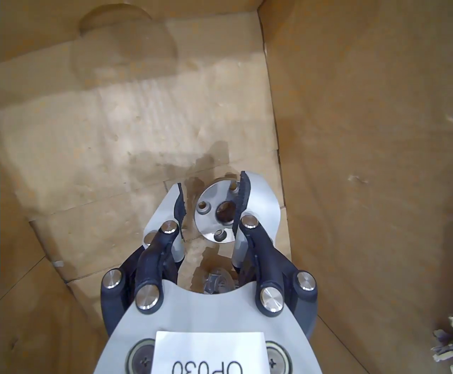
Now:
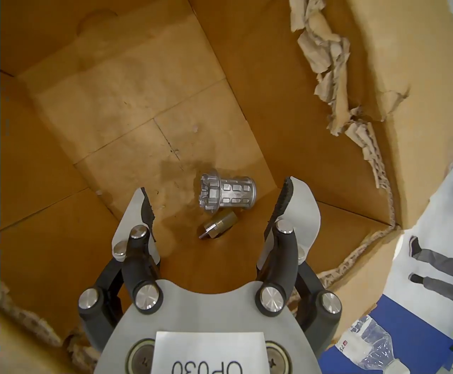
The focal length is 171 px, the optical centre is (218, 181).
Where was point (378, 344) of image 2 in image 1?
out of view
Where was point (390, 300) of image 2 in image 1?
out of view
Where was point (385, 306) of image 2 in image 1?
out of view
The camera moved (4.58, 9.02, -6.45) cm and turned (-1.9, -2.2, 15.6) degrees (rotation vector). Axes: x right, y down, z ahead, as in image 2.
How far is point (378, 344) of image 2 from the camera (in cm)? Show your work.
Same point in image 1: out of view, so can't triangulate
Estimated depth ≈ 23.2 cm
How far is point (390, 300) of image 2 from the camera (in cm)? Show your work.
Same point in image 1: out of view, so can't triangulate
Estimated depth ≈ 56.2 cm
